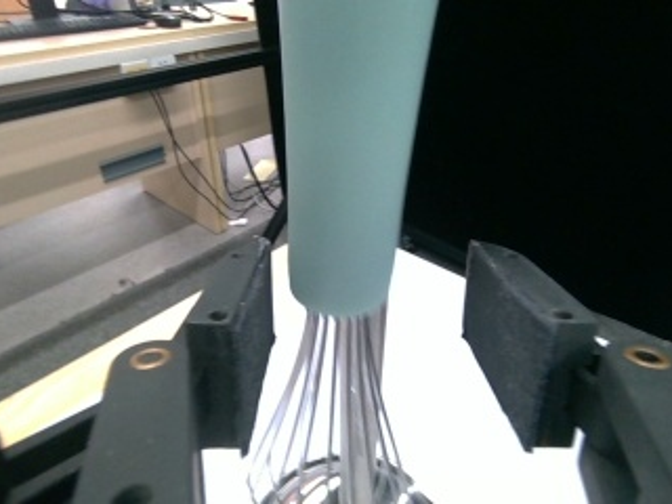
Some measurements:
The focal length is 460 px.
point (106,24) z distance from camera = 1.440 metres.
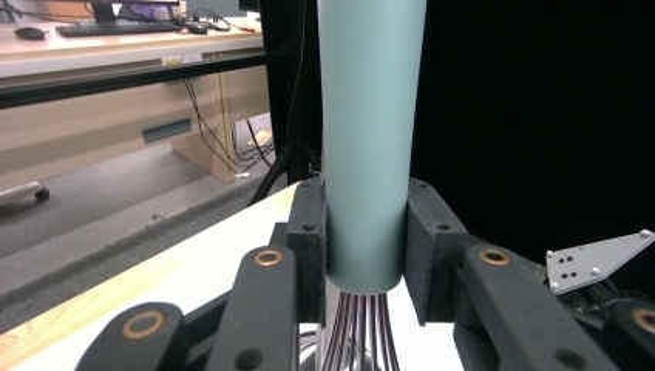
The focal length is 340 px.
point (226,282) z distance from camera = 0.463 metres.
